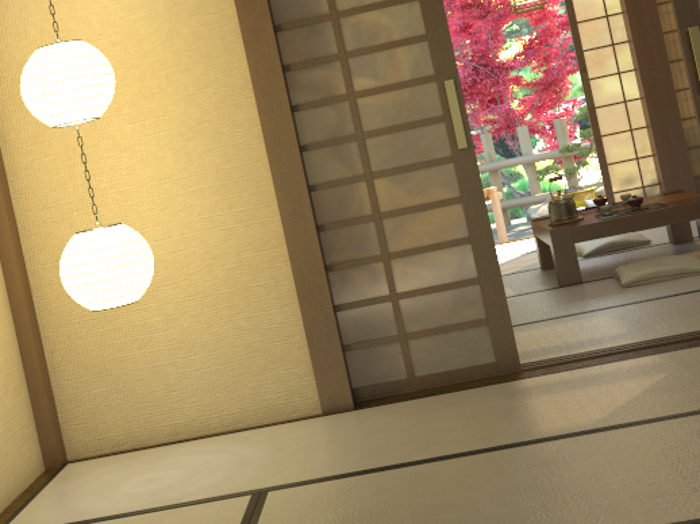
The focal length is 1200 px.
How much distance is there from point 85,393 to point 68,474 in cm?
41

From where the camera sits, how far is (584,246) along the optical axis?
28.1 ft

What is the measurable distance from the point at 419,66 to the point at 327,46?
41cm

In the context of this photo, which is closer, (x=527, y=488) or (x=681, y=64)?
(x=527, y=488)

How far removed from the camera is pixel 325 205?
5286mm

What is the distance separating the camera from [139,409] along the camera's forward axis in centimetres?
528

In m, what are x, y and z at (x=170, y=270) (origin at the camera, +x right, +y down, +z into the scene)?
(-0.78, 0.04, 5.21)

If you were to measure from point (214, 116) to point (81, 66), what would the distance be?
914mm

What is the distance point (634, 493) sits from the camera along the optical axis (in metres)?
3.43

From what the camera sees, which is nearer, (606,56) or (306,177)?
(306,177)

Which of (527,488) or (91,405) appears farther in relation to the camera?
(91,405)

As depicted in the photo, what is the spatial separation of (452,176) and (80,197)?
5.34 feet

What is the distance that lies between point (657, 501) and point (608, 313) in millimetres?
2908

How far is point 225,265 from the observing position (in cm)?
520

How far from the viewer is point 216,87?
202 inches

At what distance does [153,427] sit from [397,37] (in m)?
2.02

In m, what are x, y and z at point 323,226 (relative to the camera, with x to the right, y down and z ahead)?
(-0.12, -0.16, 5.29)

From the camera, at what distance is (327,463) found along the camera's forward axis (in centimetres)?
437

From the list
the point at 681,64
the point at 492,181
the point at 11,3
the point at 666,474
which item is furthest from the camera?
the point at 492,181

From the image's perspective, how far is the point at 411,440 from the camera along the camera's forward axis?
175 inches

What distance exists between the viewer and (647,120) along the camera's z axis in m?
10.3

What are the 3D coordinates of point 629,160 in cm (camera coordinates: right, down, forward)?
(239, -88, 1049)

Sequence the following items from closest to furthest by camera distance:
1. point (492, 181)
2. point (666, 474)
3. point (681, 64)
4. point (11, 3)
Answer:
point (666, 474) → point (11, 3) → point (681, 64) → point (492, 181)
